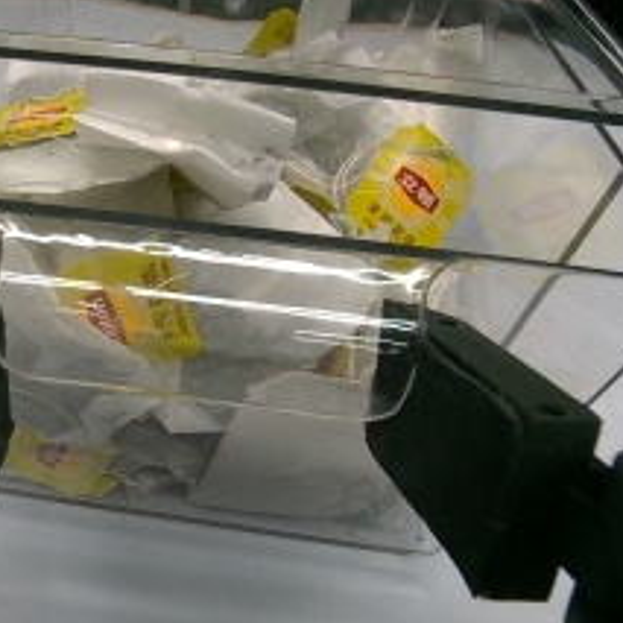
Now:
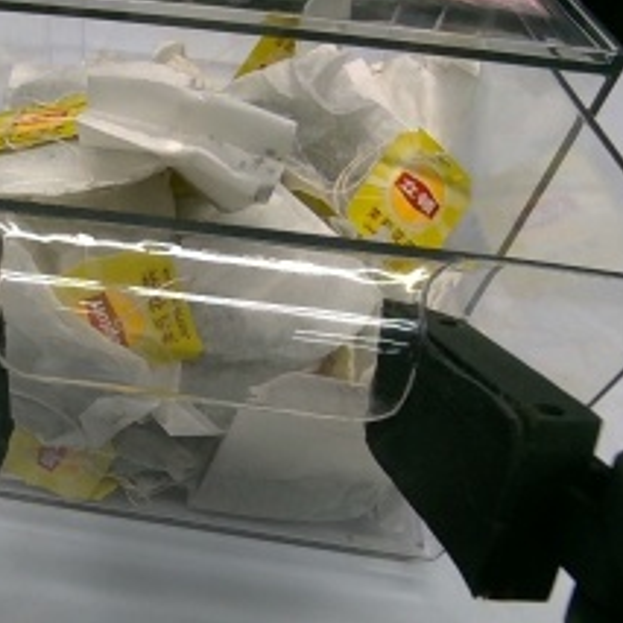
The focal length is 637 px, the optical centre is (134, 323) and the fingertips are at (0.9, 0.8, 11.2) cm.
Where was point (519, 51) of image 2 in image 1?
[556, 103]
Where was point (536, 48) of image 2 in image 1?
[578, 100]
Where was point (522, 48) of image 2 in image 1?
[559, 100]
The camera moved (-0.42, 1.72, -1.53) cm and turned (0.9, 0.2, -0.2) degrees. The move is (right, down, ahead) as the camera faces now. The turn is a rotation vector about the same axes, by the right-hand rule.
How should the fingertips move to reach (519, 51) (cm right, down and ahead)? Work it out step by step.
Match in image 1: (556, 103)
Lens distortion: small
With the camera's turn undone = (556, 103) rotated by (-0.9, -0.2, 0.2) degrees = (551, 116)
Disparity in y = 116 - 51 = 65 px
Pixels from centre = 116 - 323 = -207 px
Depth = (focal length * move down - pixels from centre * move ahead) / disparity = (637 * 1.72 - (-207) * (-1.53)) / 65 = (1095.64 - 316.71) / 65 = 778.93 / 65 = 12.0 cm
Right of the camera = (x - centre x) * depth / focal length = (519 - 134) * 12.0 / 637 = 7.3 cm
Down from the camera = (y - centre y) * depth / focal length = (51 - 323) * 12.0 / 637 = -5.1 cm
From the fingertips = (right, down, depth) - fingertips = (7.3, -5.1, 12.0) - (0.9, 0.8, 11.2) = (6.4, -5.9, 0.8) cm
Between the fingers? no
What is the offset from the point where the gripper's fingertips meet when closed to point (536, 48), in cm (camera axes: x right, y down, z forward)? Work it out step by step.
Match in image 1: (578, 100)
Lens distortion: small
With the camera's turn undone = (578, 100) rotated by (-0.9, -0.2, 0.2) degrees = (573, 113)
Disparity in y = 113 - 48 = 65 px
Pixels from centre = 113 - 323 = -210 px
Depth = (focal length * move down - pixels from centre * move ahead) / disparity = (637 * 1.72 - (-210) * (-1.53)) / 65 = (1095.64 - 321.3) / 65 = 774.34 / 65 = 11.9 cm
Right of the camera ≈ 7.6 cm
Down from the camera ≈ -5.3 cm
From the fingertips = (right, down, depth) - fingertips = (7.6, -5.3, 11.9) - (0.9, 0.8, 11.2) = (6.7, -6.1, 0.7) cm
Between the fingers? no
